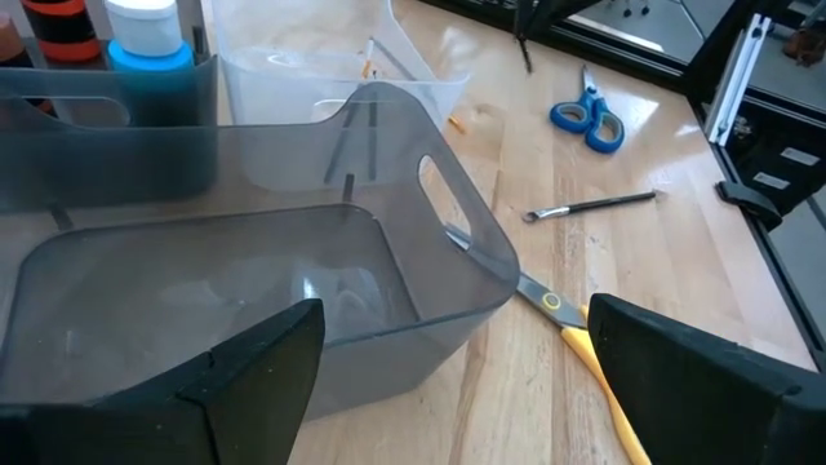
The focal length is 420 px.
The gap from the gripper tips to the grey tray at <258, 258> is around sixteen centimetres.
